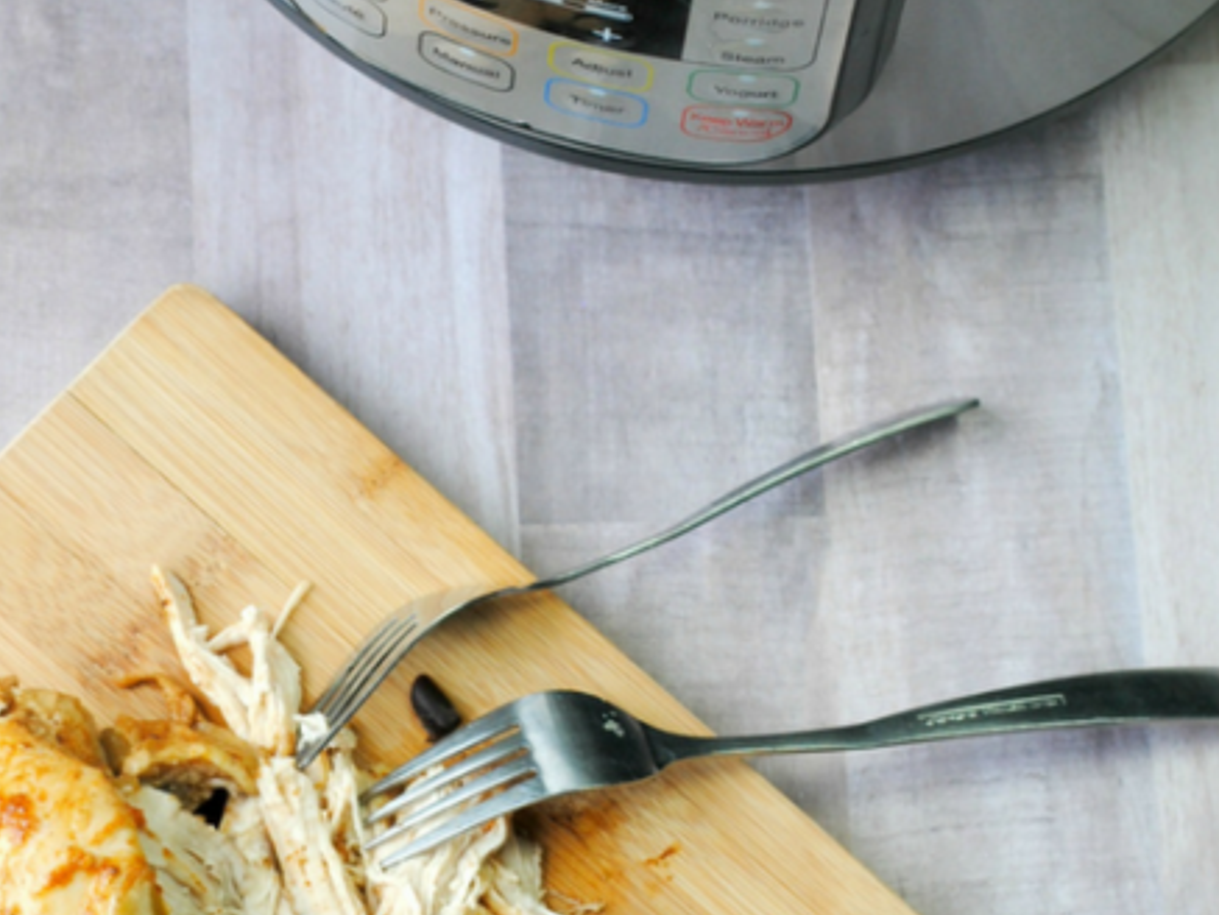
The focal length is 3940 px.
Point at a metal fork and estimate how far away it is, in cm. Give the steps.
Location: (458, 598)
Edges: (297, 749), (977, 397)
Span in pixels = sqrt((977 - 297)^2 + (749 - 397)^2) = 766 px
Real span ≈ 17.1 cm
Distance = focal length * real span / span in pixels = 3940 * 17.1 / 766 = 88.0 cm
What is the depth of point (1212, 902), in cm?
91.0
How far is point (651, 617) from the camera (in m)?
0.916
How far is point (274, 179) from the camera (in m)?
0.939
